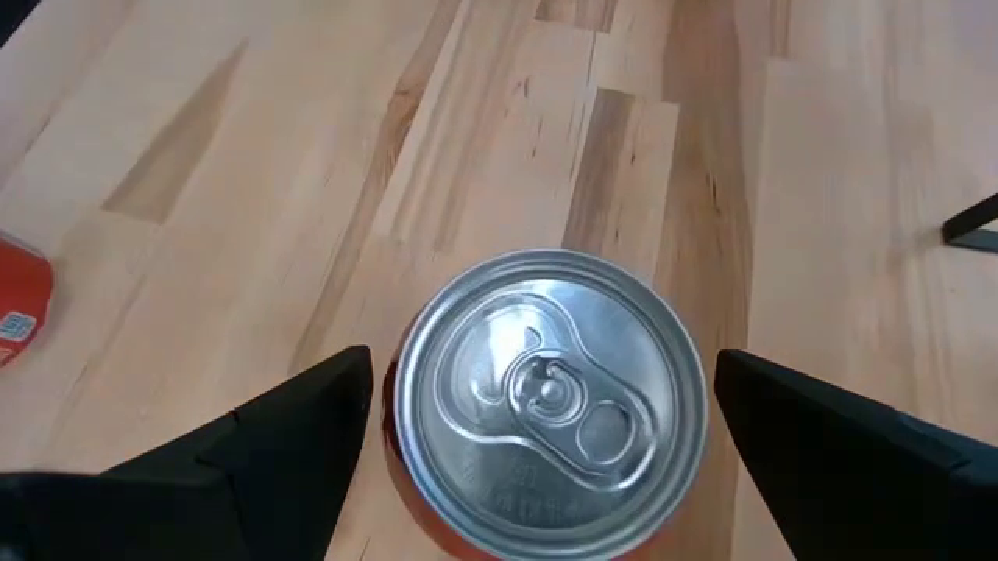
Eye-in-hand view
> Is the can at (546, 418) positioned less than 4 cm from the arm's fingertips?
yes
